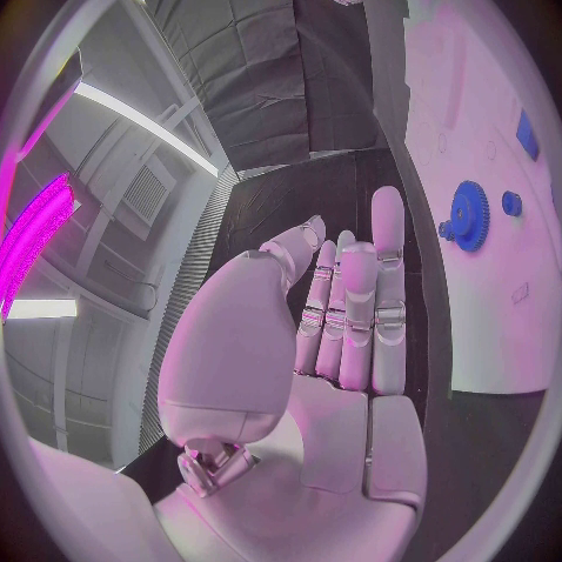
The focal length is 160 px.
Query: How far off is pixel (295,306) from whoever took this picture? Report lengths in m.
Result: 0.76 metres
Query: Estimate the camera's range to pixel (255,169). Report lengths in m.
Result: 1.37 metres
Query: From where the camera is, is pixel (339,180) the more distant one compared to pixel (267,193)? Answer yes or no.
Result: no
